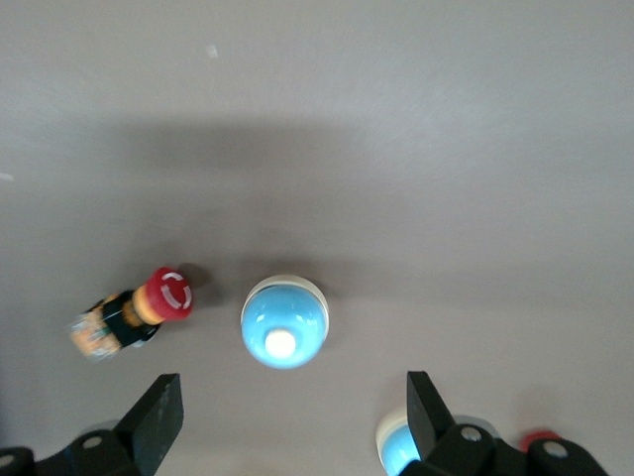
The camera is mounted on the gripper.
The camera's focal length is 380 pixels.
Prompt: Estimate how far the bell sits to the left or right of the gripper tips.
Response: left 1.3 centimeters

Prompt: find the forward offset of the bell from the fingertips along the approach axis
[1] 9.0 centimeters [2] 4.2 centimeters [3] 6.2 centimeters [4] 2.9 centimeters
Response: [1]

